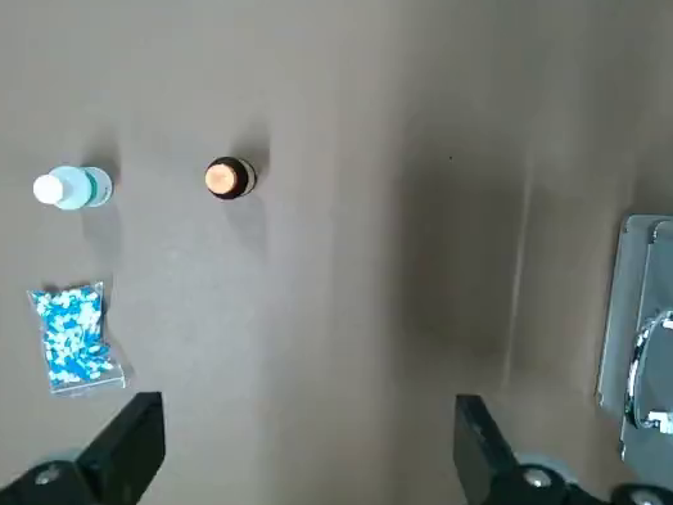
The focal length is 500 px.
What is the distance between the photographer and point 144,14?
56.1 centimetres

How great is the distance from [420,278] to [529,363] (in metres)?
0.178

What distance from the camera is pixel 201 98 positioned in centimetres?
57.6

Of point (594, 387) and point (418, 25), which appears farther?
point (594, 387)

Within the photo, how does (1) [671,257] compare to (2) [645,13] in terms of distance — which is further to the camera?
(2) [645,13]

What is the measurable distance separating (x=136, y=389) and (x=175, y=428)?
0.069 m

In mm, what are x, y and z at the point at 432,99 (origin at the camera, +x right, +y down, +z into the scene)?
(112, -180, 580)

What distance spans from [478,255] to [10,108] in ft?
1.901

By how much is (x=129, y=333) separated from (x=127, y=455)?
539mm

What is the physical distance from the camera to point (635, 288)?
21.43 inches

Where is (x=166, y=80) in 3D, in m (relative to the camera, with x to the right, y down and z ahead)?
(-0.197, -0.200, 0.572)

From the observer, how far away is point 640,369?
0.412 meters

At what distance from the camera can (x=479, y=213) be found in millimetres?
601

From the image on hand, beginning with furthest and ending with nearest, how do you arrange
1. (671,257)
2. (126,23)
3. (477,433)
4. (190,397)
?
(190,397), (126,23), (671,257), (477,433)

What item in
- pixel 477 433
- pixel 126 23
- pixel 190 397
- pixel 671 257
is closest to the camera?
pixel 477 433

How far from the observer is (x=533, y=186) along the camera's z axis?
59.7 centimetres

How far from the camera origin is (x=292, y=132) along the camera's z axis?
583 mm

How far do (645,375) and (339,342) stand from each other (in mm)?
327

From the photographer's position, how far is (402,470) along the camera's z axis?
2.122 feet

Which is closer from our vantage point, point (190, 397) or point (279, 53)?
point (279, 53)

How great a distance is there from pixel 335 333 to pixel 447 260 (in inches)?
6.45

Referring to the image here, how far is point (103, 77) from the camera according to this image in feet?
1.871

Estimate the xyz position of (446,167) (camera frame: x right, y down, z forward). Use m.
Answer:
(0.131, -0.101, 0.592)
